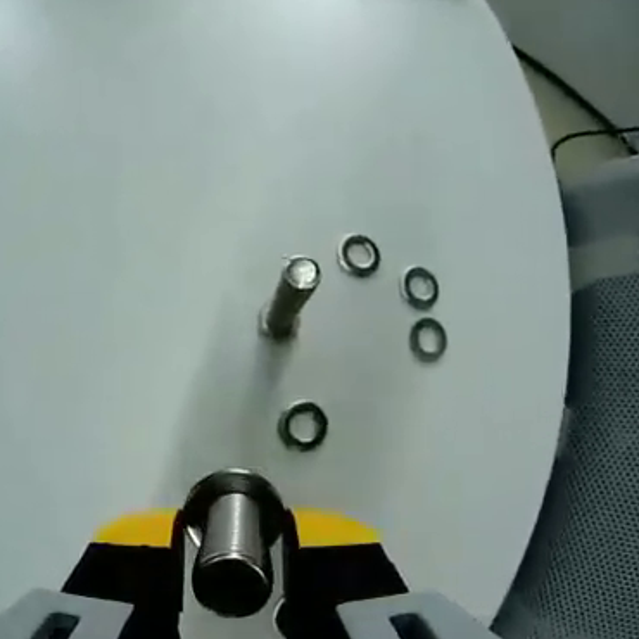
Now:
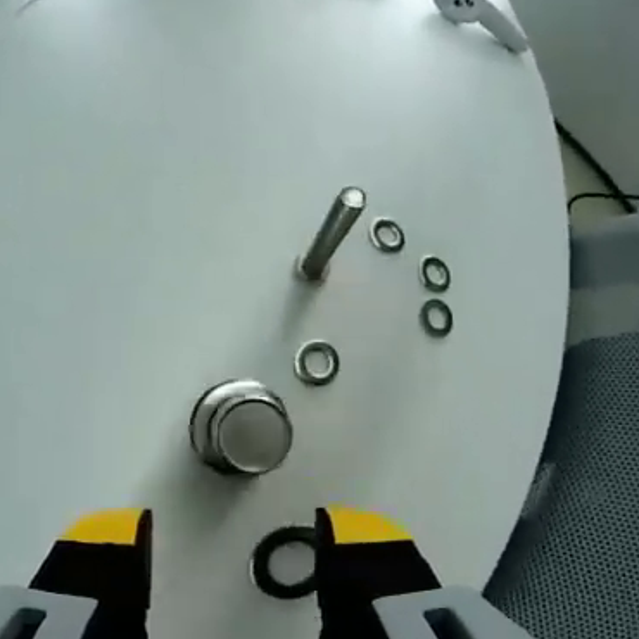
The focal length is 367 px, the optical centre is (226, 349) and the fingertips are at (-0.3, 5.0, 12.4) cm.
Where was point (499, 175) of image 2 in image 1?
[473, 140]
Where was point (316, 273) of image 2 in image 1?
[285, 330]
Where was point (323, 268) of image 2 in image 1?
[292, 324]
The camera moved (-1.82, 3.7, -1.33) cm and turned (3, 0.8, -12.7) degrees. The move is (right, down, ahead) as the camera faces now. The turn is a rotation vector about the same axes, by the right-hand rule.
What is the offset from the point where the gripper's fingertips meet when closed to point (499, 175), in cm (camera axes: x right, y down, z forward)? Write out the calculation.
In image 1: (473, 140)
Lens distortion: too large to triangulate
Depth by eye ≈ 18.2 cm
Right of the camera ≈ 19.1 cm
Down from the camera ≈ -12.2 cm
From the fingertips = (right, down, depth) - fingertips = (19.1, -12.2, 18.2) - (-0.3, 5.0, 12.4) = (19.4, -17.2, 5.8) cm
Between the fingers? no
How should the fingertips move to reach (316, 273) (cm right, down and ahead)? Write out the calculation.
In image 1: (285, 330)
Lens distortion: small
With the camera's turn undone = (285, 330) rotated by (-3, -0.8, 12.7) degrees = (280, 362)
Shift in y = 362 - 273 = 89 px
Pixels from centre = 362 - 349 = 13 px
Depth = (focal length · move down - pixels from centre · move ahead) / shift = (367 · 3.7 - 13 · (-1.33)) / 89 = (1357.9 - (-17.29)) / 89 = 1375.19 / 89 = 15.5 cm
Right of the camera = (x - centre x) · depth / focal length = (316 - 226) · 15.5 / 367 = 3.8 cm
Down from the camera = (y - centre y) · depth / focal length = (273 - 349) · 15.5 / 367 = -3.2 cm
From the fingertips = (right, down, depth) - fingertips = (3.8, -3.2, 15.5) - (-0.3, 5.0, 12.4) = (4.1, -8.2, 3.1) cm
Between the fingers? no
